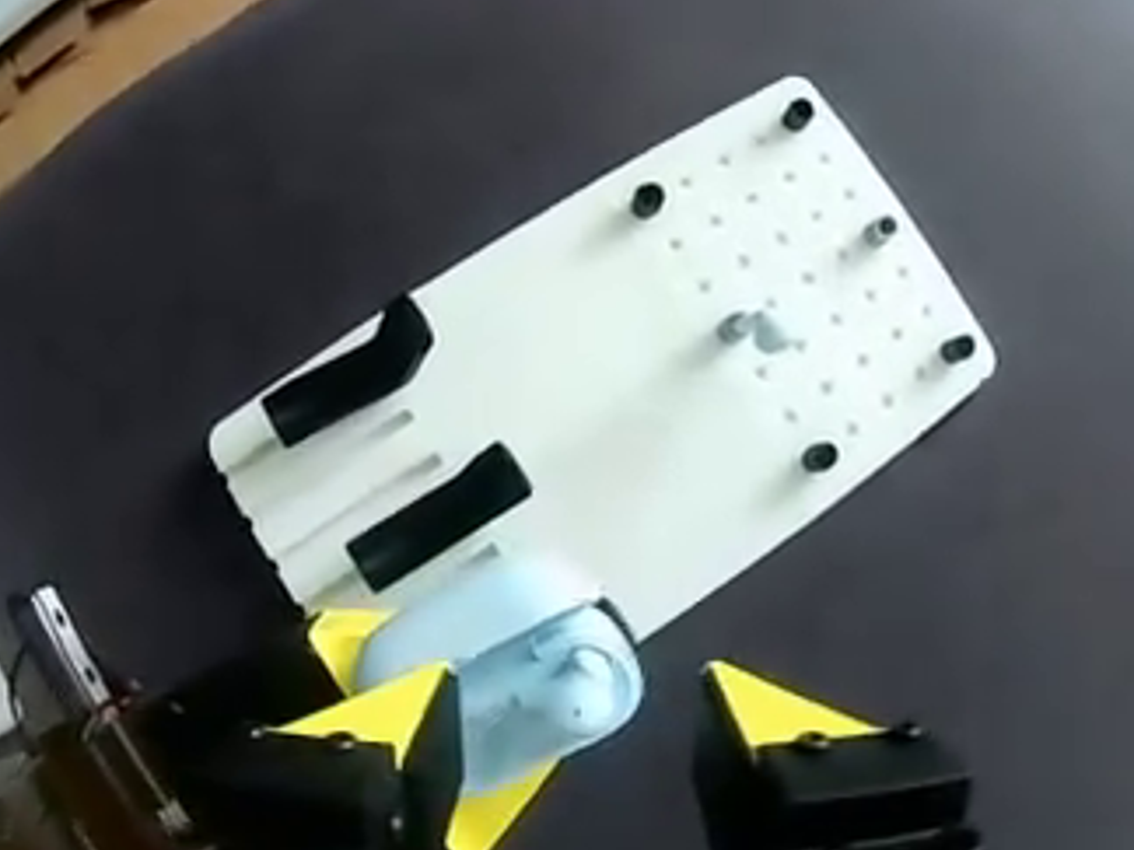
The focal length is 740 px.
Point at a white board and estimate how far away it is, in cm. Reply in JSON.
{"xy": [656, 435], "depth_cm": 28.0}
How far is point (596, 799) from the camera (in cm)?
27.0
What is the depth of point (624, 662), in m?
0.138
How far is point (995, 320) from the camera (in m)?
0.304
